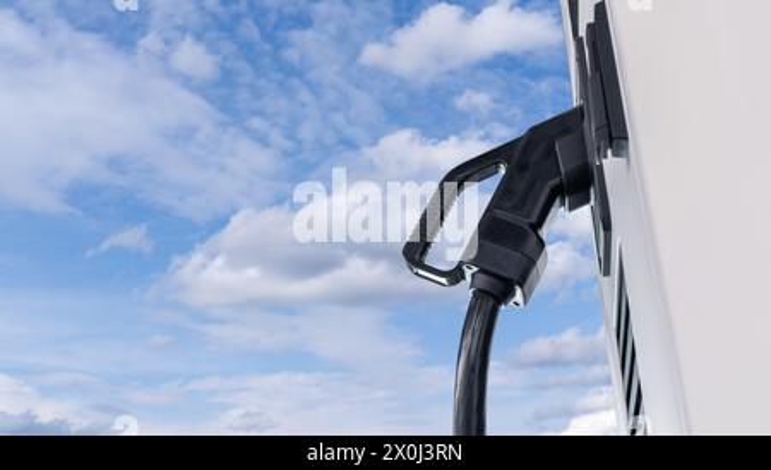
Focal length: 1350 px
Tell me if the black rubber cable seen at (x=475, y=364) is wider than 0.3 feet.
No

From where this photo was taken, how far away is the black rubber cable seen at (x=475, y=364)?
5 feet

